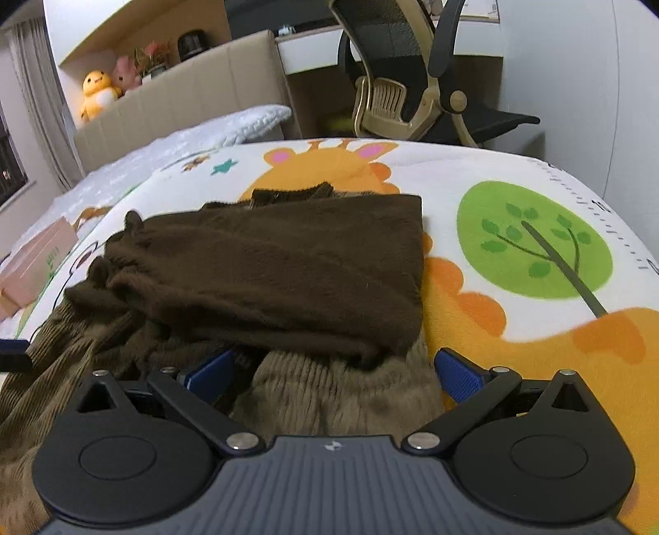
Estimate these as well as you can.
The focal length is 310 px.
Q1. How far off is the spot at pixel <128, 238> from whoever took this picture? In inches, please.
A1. I'd say 7.9 inches.

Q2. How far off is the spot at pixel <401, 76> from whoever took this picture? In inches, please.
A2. I'd say 26.9 inches.

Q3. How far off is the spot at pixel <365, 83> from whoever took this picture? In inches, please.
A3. I'd say 34.3 inches.

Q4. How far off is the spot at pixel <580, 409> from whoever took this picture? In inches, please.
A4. I'd say 2.3 inches.

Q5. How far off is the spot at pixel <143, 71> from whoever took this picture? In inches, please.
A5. I'd say 46.0 inches.

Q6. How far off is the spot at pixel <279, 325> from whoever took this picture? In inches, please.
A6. I'd say 5.1 inches.

